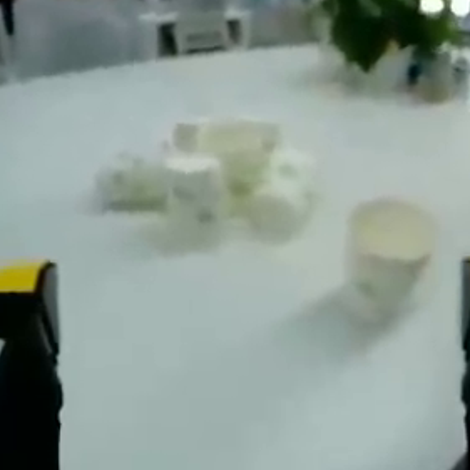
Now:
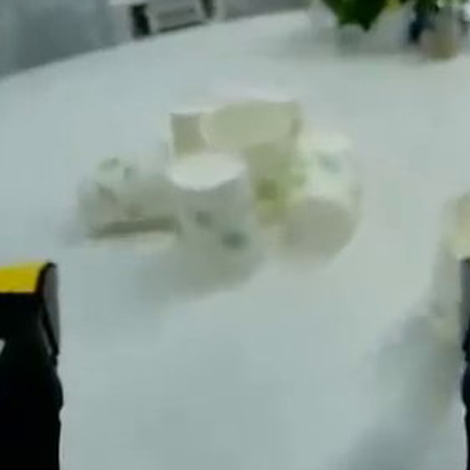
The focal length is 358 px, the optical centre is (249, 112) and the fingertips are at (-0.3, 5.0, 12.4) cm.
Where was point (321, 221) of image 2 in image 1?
[274, 213]
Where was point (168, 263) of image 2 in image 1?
[156, 231]
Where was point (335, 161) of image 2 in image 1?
[294, 170]
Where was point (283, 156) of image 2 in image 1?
[256, 163]
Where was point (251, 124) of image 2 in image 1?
[236, 137]
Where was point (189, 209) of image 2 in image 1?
[175, 190]
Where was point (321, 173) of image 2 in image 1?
[281, 177]
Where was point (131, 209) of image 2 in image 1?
[136, 190]
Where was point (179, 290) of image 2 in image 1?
[161, 251]
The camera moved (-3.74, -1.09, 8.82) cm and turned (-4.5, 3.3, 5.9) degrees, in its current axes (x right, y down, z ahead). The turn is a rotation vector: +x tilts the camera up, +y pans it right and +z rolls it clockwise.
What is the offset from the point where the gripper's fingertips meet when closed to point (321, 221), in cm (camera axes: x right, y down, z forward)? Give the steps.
Same point in image 1: (274, 213)
Lens distortion: small
Without the rotation = (274, 213) rotated by (4.5, -3.3, -5.9) degrees = (262, 181)
Disparity in x = 262 − 321 = -59 px
Pixels from centre = 262 − 249 = 13 px
Depth = (focal length × move right − pixels from centre × move ahead) / disparity = (358 × (-3.74) − 13 × 8.82) / (-59) = (-1338.92 − 114.66) / (-59) = -1453.58 / (-59) = 24.6 cm
Right of the camera ≈ 5.2 cm
Down from the camera ≈ 7.9 cm
Offset = (right, down, depth) − fingertips = (5.2, 7.9, 24.6) − (-0.3, 5.0, 12.4) = (5.5, 2.9, 12.2) cm
Between the fingers? no
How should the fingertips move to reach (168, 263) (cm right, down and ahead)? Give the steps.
Same point in image 1: (156, 231)
Lens distortion: significant, but it mostly cancels in the depth
Without the rotation = (156, 231) rotated by (4.5, -3.3, -5.9) degrees = (147, 212)
Disparity in y = 212 − 263 = -51 px
Pixels from centre = 212 − 112 = 100 px
Depth = (focal length × move down − pixels from centre × move ahead) / disparity = (358 × (-1.09) − 100 × 8.82) / (-51) = (-390.22 − 882) / (-51) = -1272.22 / (-51) = 24.9 cm
Right of the camera ≈ -6.2 cm
Down from the camera ≈ 11.4 cm
Offset = (right, down, depth) − fingertips = (-6.2, 11.4, 24.9) − (-0.3, 5.0, 12.4) = (-5.9, 6.4, 12.5) cm
Between the fingers? no
